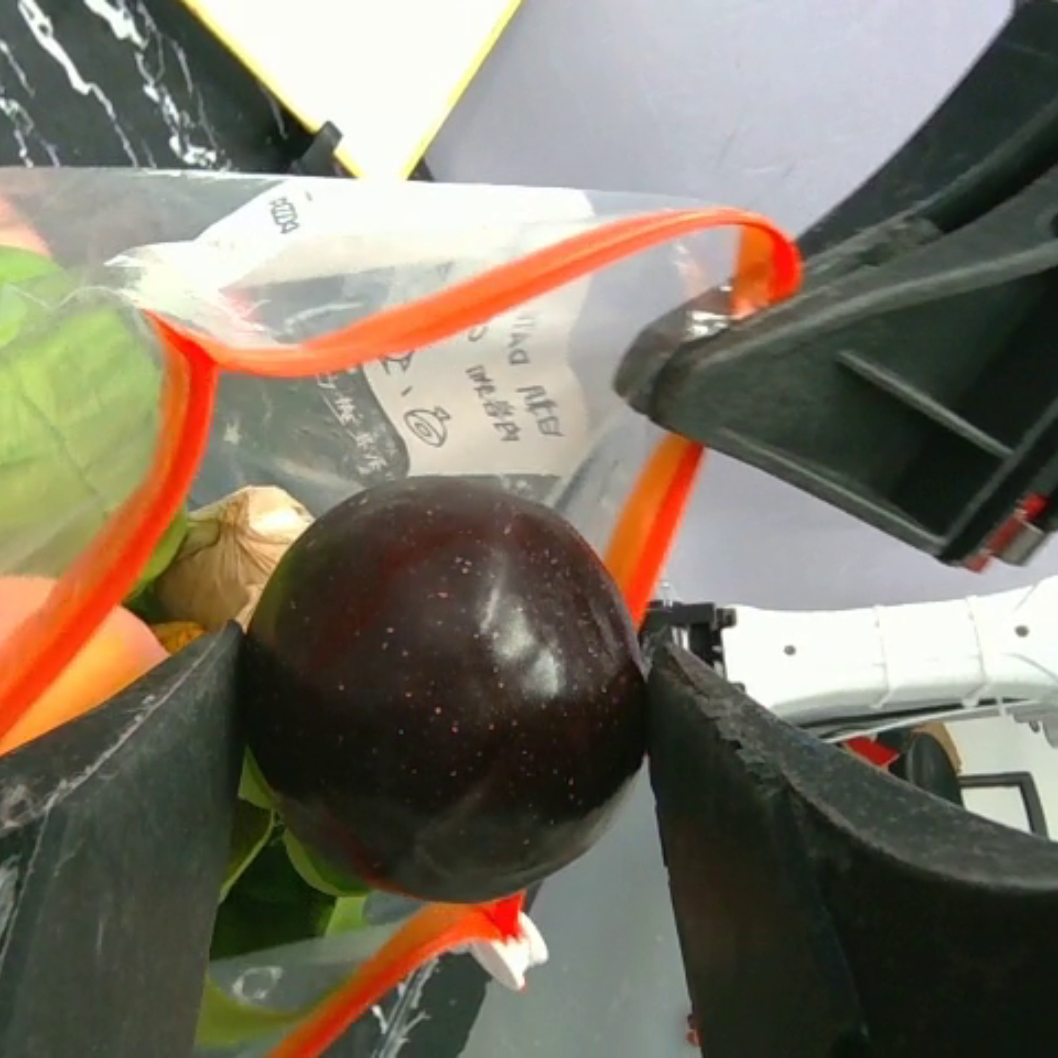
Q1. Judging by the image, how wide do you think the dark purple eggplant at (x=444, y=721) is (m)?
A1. Around 0.056 m across.

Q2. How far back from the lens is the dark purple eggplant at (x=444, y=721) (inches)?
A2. Somewhere near 4.7 in.

